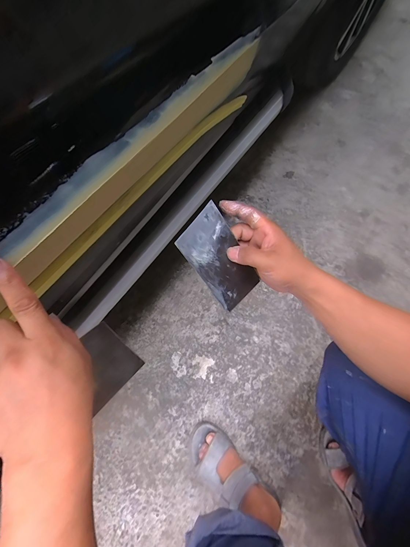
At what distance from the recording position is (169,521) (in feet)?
1.97

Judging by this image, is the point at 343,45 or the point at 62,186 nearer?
the point at 62,186

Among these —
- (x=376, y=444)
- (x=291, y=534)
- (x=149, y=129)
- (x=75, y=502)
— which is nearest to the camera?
(x=75, y=502)

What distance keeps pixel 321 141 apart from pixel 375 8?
366mm

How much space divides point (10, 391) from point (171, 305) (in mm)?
566

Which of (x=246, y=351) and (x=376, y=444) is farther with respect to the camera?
(x=246, y=351)

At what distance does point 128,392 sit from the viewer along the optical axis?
2.218 ft

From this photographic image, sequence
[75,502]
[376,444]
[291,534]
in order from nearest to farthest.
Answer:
[75,502] < [376,444] < [291,534]

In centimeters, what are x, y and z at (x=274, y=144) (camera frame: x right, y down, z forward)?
(27.0, -50.1, 99.0)

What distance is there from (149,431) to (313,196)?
2.932ft

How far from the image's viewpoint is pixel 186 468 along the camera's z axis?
0.63 metres

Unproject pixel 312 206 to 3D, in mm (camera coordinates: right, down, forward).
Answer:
(375, -236, 891)

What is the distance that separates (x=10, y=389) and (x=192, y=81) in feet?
1.13

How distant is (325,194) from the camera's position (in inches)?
36.24

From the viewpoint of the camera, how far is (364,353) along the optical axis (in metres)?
0.34

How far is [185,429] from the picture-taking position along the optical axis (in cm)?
65.8

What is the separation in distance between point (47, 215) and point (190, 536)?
1.704 ft

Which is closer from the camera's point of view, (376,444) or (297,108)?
(376,444)

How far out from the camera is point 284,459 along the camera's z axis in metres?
0.66

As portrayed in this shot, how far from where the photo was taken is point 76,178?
231 millimetres

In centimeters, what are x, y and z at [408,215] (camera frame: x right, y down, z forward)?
(71.0, -20.2, 88.6)

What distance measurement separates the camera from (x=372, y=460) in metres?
0.37

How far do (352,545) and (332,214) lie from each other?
2.927 ft
